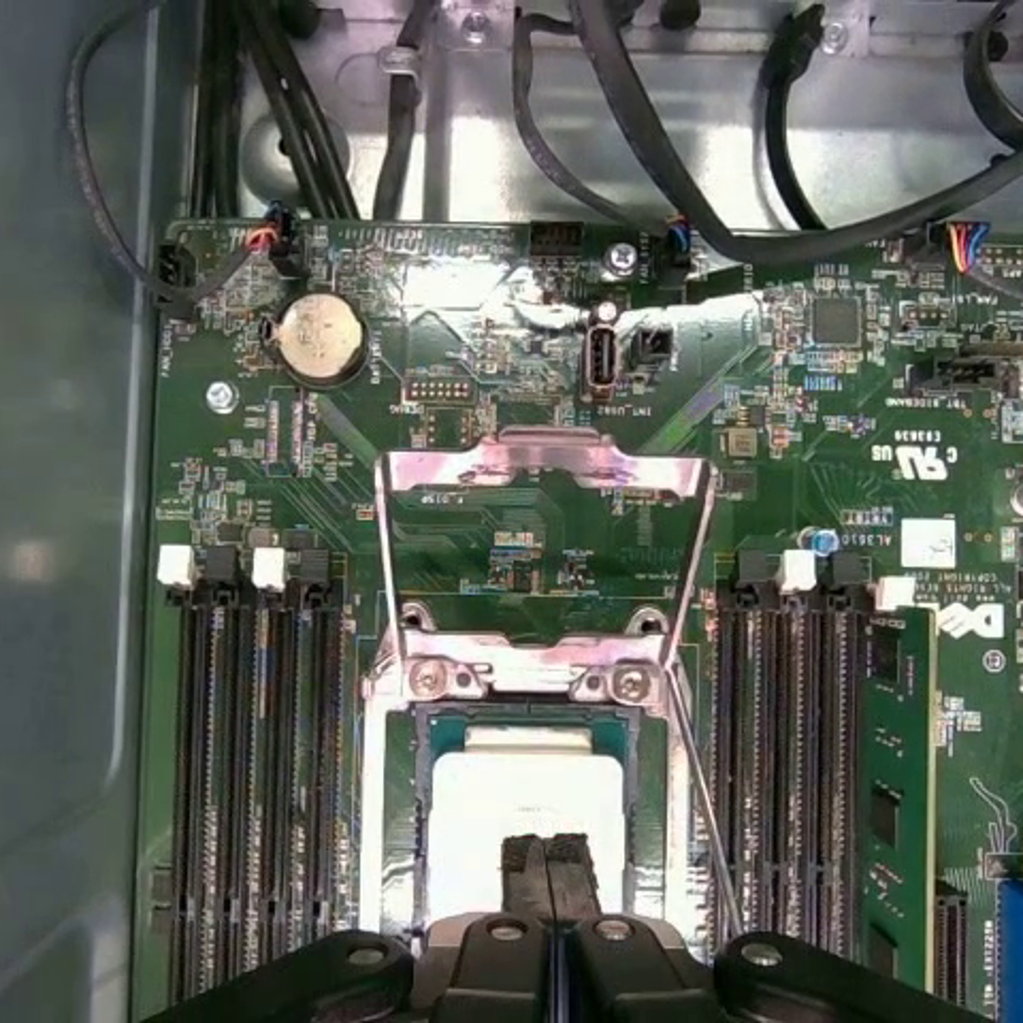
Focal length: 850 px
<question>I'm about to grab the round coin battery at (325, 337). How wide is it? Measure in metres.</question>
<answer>0.020 m.</answer>
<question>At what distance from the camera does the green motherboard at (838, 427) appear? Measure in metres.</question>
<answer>0.202 m.</answer>
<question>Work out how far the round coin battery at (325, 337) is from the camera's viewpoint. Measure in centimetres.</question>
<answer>19.6 cm.</answer>
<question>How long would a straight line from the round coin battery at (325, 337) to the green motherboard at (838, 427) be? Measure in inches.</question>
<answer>4.9 in.</answer>
